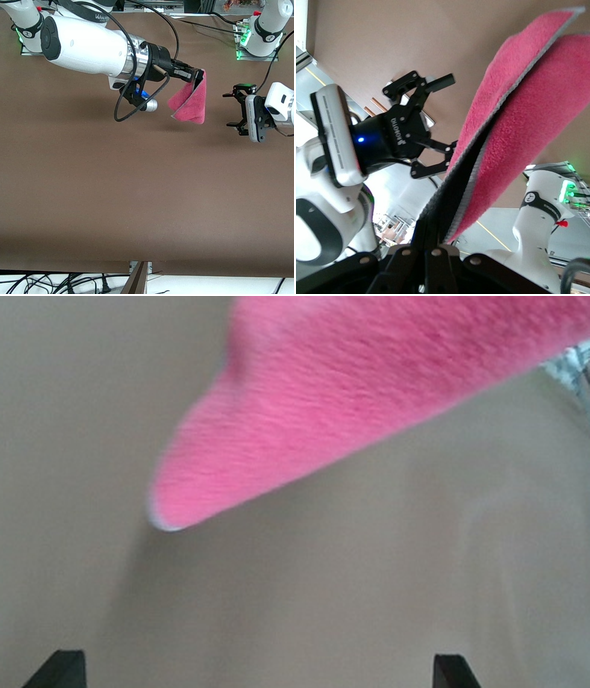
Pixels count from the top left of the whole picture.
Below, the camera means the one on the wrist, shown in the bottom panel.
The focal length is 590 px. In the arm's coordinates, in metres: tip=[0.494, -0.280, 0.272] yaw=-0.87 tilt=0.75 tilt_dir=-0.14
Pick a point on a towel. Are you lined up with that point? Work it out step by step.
Towel: pixel (460, 301)
Spot straight below the gripper: (44, 678)
Offset right in the image ≈ 0.046 m
Offset up in the image ≈ 0.112 m
Image right, in the arm's axes = (cos(yaw), sin(yaw)) = (cos(-0.87), sin(-0.87)) = (0.645, -0.764)
Image up, in the arm's axes = (-sin(yaw), cos(yaw)) = (0.764, 0.645)
Move = offset right * image right + offset up * image up = 0.046 * (0.645, -0.764) + 0.112 * (0.764, 0.645) = (0.115, 0.037) m
Target = tip + move = (0.494, -0.280) + (0.115, 0.037) = (0.609, -0.243) m
Distance to move = sqrt(0.115^2 + 0.037^2) = 0.121 m
Lined up (within 0.02 m)? 0.121 >= 0.02, so no
